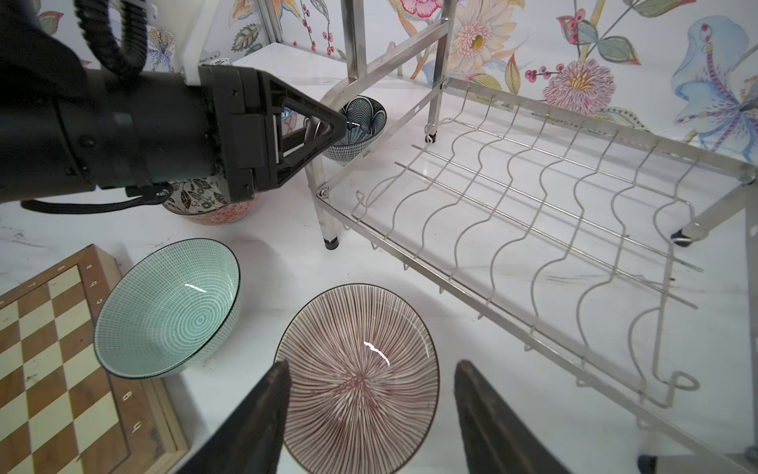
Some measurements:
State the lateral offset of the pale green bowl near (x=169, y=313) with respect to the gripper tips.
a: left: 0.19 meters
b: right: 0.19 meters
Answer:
a
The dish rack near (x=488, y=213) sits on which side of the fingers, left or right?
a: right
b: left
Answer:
a
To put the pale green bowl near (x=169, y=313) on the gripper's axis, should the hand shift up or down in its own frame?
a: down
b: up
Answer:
a
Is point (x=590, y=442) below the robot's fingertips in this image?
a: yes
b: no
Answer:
a
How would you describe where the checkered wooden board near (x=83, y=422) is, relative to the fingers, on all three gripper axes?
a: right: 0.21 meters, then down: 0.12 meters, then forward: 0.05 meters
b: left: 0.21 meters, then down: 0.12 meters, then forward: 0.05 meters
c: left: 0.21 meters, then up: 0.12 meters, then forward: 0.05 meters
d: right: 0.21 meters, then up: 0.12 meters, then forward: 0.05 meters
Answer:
b
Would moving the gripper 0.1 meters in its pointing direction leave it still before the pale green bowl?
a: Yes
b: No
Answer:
a
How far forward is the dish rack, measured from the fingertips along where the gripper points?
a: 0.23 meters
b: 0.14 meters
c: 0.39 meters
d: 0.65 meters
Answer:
a
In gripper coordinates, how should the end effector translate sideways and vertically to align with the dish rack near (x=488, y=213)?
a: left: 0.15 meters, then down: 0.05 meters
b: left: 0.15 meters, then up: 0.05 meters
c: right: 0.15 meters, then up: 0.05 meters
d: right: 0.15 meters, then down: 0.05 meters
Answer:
d
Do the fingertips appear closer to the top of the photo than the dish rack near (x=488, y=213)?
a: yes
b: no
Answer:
b
